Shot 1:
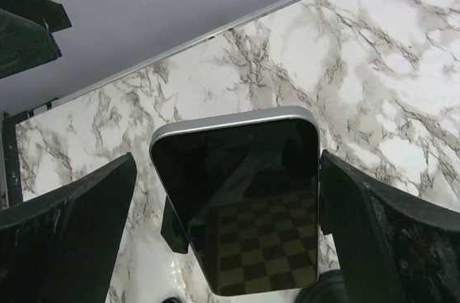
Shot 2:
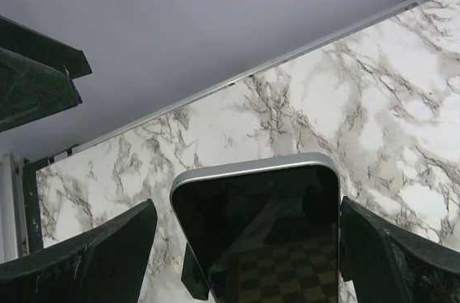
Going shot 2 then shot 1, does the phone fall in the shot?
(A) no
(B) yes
A
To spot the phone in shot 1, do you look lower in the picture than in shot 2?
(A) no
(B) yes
A
